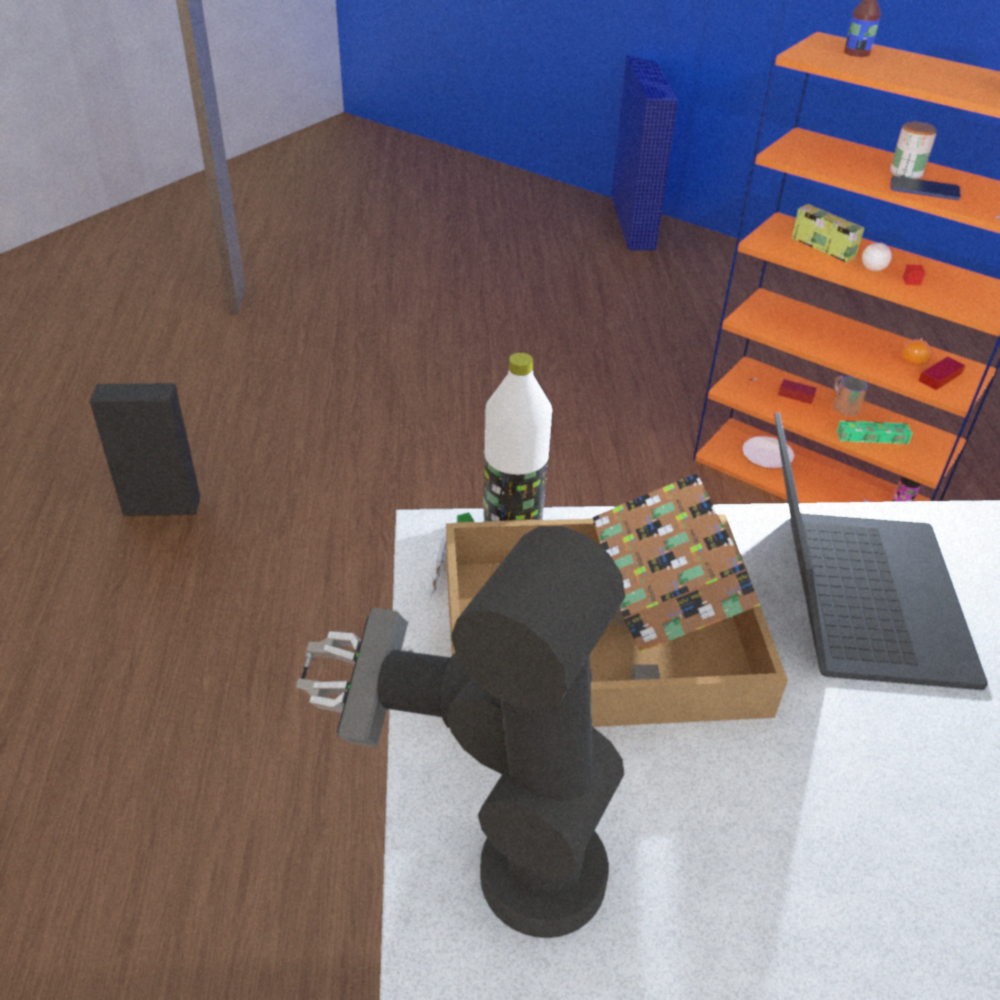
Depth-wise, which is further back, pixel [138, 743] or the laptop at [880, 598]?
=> pixel [138, 743]
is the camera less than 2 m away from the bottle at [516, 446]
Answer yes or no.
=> Yes.
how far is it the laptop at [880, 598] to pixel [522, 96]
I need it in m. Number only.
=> 3.52
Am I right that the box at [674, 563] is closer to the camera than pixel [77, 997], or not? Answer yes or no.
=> Yes.
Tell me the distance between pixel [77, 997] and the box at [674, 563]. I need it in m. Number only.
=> 1.38
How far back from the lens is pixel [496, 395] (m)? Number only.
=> 1.32
